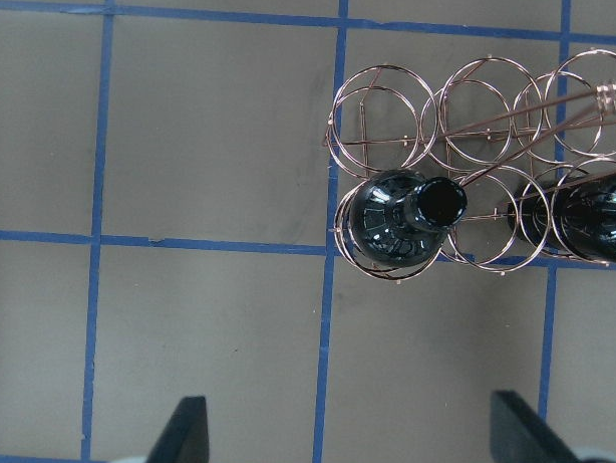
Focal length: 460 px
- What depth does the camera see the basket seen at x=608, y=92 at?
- Relative to the camera, the basket seen at x=608, y=92 sits at a depth of 6.9 inches.
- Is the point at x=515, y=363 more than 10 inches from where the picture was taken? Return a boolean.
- true
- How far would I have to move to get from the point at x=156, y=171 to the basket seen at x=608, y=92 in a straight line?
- The distance from the point at x=156, y=171 to the basket seen at x=608, y=92 is 16.2 inches.
